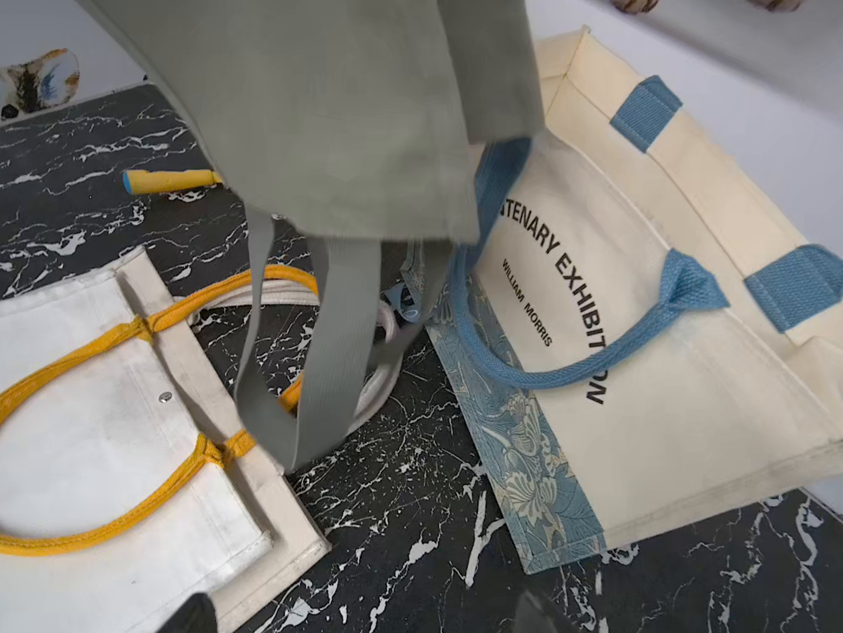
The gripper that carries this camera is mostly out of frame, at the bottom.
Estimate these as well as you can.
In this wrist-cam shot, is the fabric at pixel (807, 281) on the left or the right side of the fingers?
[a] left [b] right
b
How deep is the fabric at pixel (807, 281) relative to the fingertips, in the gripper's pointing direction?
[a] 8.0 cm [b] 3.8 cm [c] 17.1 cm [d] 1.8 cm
c
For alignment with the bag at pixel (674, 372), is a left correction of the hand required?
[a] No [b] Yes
a
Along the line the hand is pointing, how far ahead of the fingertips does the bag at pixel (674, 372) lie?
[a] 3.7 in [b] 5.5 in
b
